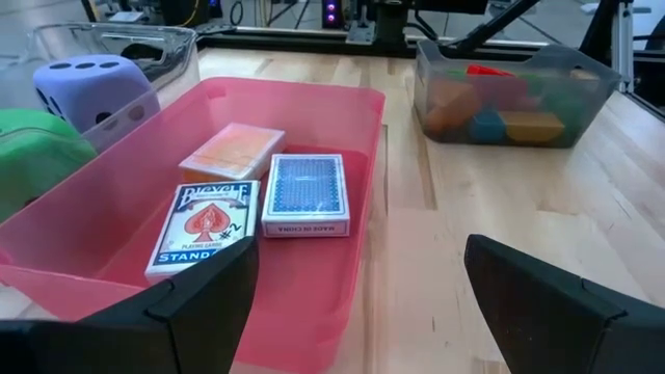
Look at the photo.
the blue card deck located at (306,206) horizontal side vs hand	left
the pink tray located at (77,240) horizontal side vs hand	left
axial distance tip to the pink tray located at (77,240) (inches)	3.5
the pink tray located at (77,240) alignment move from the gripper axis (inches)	6.8 left, 1.8 down
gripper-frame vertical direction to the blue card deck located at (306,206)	down
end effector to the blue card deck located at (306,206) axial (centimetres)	14.4
